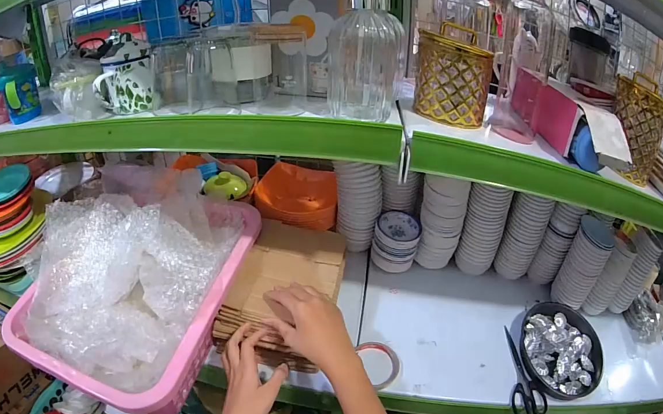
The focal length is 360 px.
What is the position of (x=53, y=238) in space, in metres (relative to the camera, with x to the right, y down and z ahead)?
(-0.436, 0.041, 0.435)

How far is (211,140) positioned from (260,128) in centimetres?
5.9

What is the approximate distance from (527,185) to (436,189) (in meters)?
0.236

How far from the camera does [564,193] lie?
396mm

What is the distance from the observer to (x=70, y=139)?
0.387m

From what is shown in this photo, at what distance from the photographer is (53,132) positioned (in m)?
0.392

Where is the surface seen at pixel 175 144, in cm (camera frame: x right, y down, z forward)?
(-18.0, -7.8, 38.6)

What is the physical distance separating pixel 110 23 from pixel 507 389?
1.098m

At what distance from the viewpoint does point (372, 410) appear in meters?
0.376

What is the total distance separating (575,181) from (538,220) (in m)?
0.283

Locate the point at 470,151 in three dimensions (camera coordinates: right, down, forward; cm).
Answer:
(15.6, -6.3, 37.1)

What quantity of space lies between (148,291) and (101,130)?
22.9 cm

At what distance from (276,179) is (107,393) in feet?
1.821

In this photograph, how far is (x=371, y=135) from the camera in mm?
363

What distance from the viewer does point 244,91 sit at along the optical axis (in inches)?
16.92

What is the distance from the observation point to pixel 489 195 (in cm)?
61.7

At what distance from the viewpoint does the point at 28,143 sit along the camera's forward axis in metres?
0.392

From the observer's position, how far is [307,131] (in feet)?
1.225
